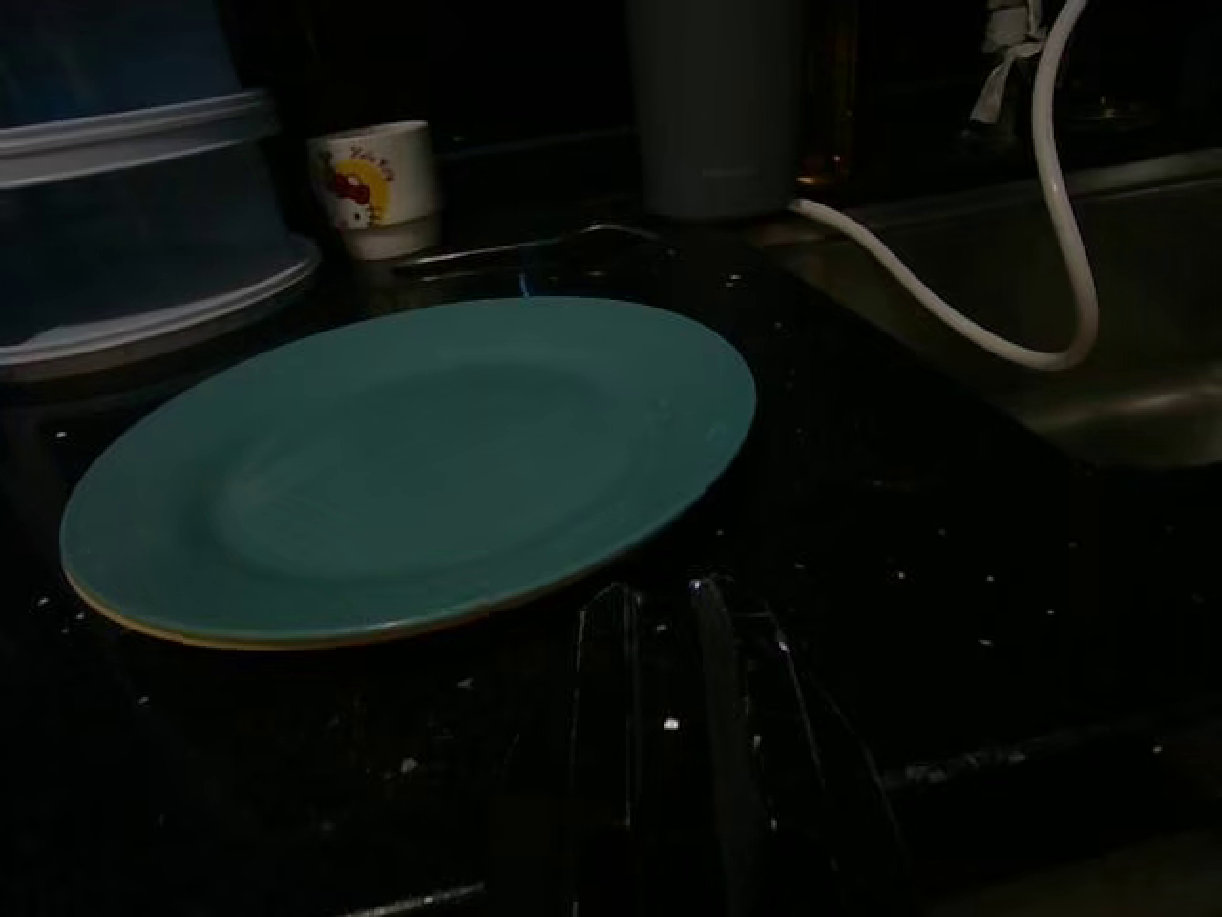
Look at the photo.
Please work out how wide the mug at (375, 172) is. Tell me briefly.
roughly 7.9 cm
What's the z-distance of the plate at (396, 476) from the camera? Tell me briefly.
26.4 cm.
